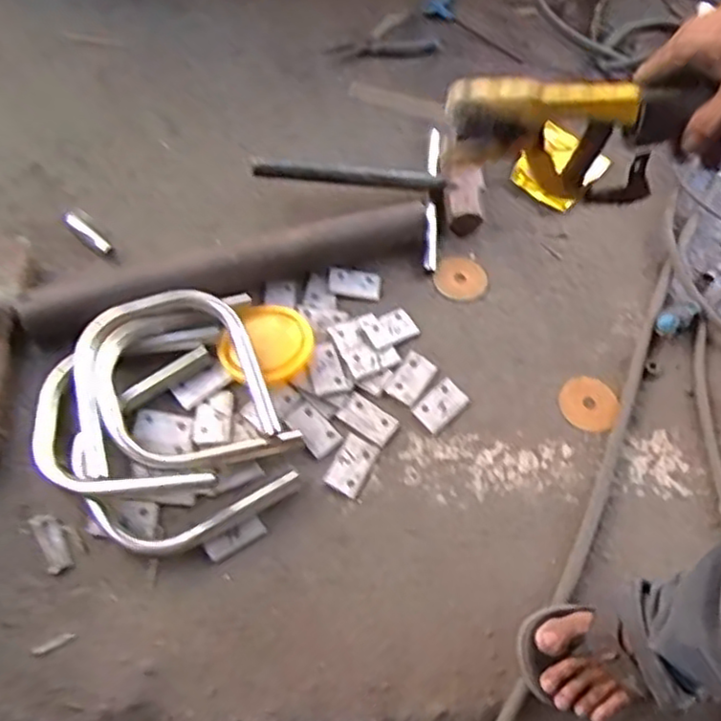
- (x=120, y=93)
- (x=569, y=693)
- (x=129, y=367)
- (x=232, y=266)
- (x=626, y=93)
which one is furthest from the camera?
(x=120, y=93)

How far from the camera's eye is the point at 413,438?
2.772 ft

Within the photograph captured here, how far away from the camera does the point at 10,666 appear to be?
702mm

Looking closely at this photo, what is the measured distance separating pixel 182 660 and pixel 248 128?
2.438 ft

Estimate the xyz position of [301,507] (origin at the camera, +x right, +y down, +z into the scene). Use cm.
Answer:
(-6.8, 16.9, 79.5)

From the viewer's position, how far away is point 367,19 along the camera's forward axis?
1.223 meters

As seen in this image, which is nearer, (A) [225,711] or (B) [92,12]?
(A) [225,711]

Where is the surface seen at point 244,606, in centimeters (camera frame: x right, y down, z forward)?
(-12.5, 26.5, 74.5)

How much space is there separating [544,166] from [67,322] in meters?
0.627

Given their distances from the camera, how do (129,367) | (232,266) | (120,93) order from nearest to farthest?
(129,367)
(232,266)
(120,93)

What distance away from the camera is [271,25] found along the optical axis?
1.202 m

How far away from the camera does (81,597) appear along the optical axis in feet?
2.412

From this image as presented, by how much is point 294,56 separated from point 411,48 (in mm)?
205

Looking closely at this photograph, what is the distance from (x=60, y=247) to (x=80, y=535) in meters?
0.402

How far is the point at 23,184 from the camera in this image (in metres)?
0.999

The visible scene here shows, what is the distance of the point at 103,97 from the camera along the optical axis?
43.21 inches

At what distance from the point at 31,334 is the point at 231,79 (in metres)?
0.547

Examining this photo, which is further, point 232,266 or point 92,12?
point 92,12

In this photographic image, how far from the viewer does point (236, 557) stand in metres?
0.769

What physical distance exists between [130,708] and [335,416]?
1.241 ft

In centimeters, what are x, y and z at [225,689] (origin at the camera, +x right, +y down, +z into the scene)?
(-14.0, 34.2, 71.8)

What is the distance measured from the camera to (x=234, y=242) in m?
0.929

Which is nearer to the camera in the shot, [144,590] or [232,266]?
[144,590]
